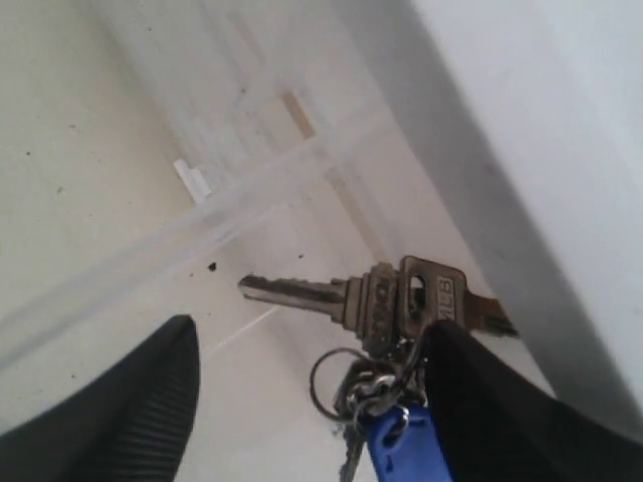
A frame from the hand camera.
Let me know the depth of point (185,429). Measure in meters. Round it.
About 0.11 meters from the camera.
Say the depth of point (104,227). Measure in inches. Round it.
Around 10 inches.
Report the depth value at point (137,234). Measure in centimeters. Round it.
26 centimeters from the camera.
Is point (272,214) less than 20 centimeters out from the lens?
nope
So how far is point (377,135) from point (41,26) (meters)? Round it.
Estimated: 0.20 meters.
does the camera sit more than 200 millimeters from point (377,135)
yep
